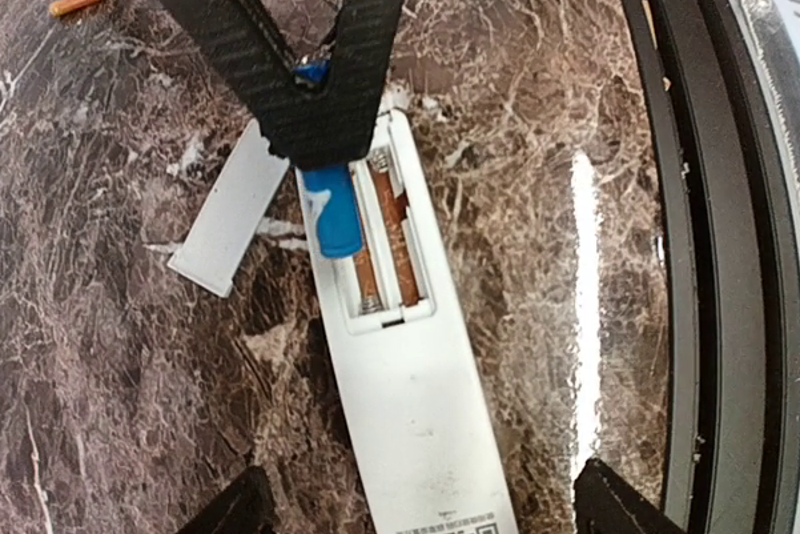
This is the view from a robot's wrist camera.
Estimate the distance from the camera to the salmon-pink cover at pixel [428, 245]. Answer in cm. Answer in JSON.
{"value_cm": null}
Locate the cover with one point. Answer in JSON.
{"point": [233, 207]}
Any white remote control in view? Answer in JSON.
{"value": true}
